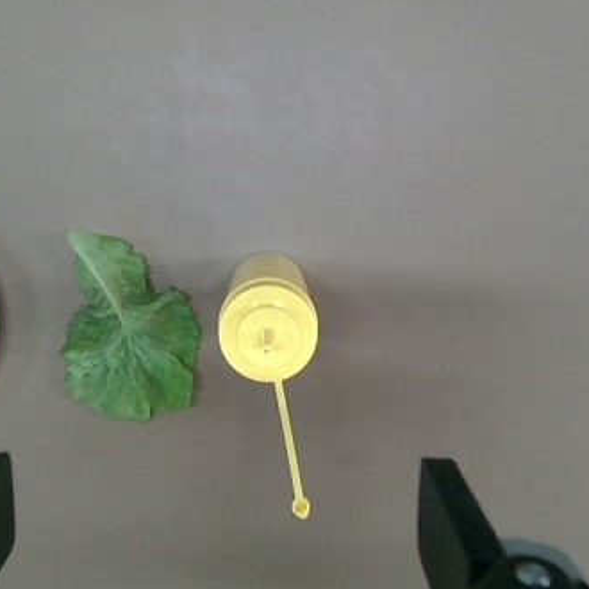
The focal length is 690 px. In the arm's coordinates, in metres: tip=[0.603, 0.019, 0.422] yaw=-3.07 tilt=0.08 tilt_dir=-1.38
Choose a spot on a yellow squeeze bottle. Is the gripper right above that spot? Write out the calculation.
Yellow squeeze bottle: at (268, 327)
Spot straight below the gripper: (251, 307)
Gap right in the picture ≈ 0.010 m
Gap up in the picture ≈ -0.011 m
Picture right, in the arm's axes = (cos(yaw), sin(yaw)) = (cos(-3.07), sin(-3.07)) = (-0.997, -0.072)
Picture up, in the arm's axes = (-sin(yaw), cos(yaw)) = (0.072, -0.997)
Move = gap right * picture right + gap up * picture up = 0.010 * (-0.997, -0.072) + (-0.011) * (0.072, -0.997) = (-0.011, 0.010) m
New position = tip + move = (0.603, 0.019) + (-0.011, 0.010) = (0.592, 0.029) m
Length of the move = sqrt((-0.011)^2 + 0.010^2) = 0.015 m
Lined up (within 0.02 m)? 0.015 < 0.02, so yes
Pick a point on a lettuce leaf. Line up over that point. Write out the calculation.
Lettuce leaf: at (131, 338)
Spot straight below the gripper: (251, 307)
Gap right in the picture ≈ -0.104 m
Gap up in the picture ≈ -0.049 m
Picture right, in the arm's axes = (cos(yaw), sin(yaw)) = (cos(-3.07), sin(-3.07)) = (-0.997, -0.072)
Picture up, in the arm's axes = (-sin(yaw), cos(yaw)) = (0.072, -0.997)
Move = gap right * picture right + gap up * picture up = -0.104 * (-0.997, -0.072) + (-0.049) * (0.072, -0.997) = (0.100, 0.056) m
New position = tip + move = (0.603, 0.019) + (0.100, 0.056) = (0.703, 0.075) m
Length of the move = sqrt(0.100^2 + 0.056^2) = 0.115 m
Lined up to begin with (within 0.02 m)? 0.115 >= 0.02, so no
